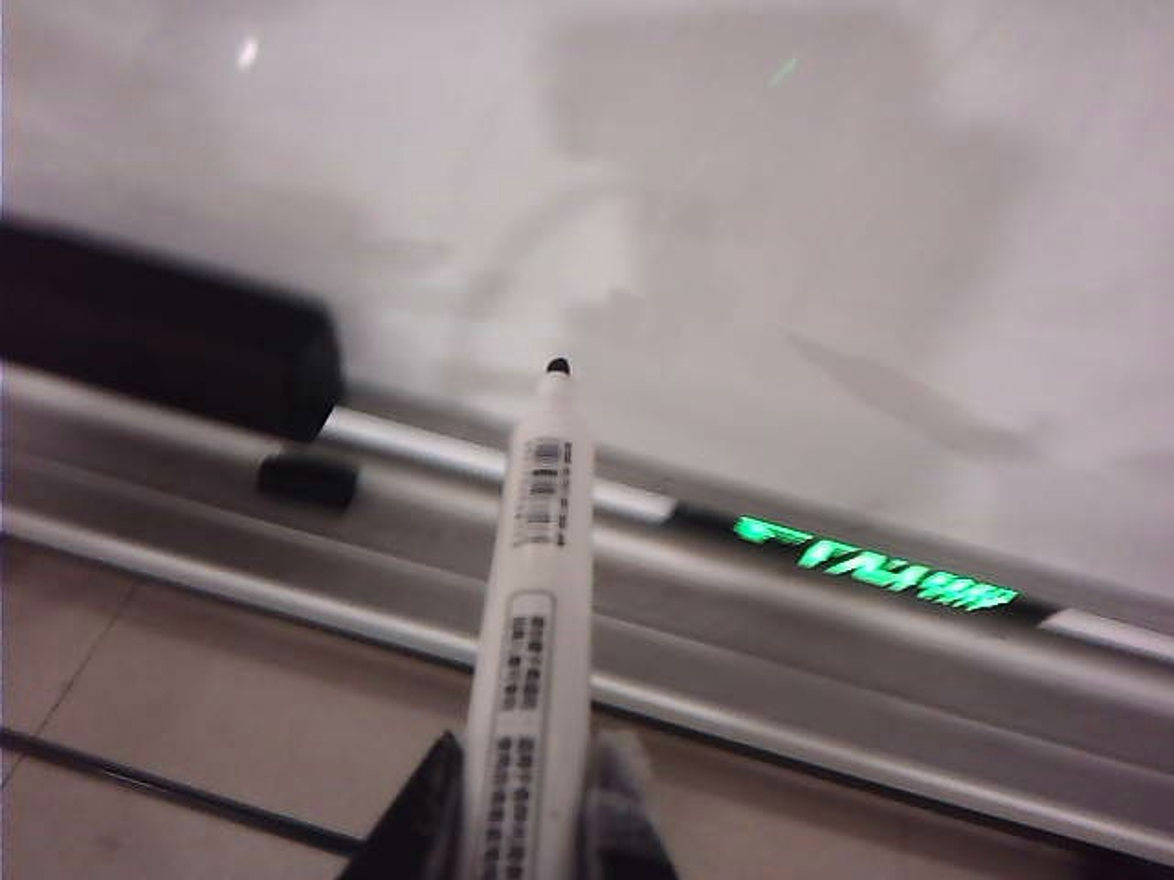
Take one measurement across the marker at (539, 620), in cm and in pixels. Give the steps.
Actual size ≈ 1.3 cm
Edges: (484, 617), (590, 623)
Apparent size = sqrt((590 - 484)^2 + (623 - 617)^2) = 106 px
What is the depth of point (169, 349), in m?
0.263
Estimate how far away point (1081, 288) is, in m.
0.197
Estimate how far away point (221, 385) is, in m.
0.270
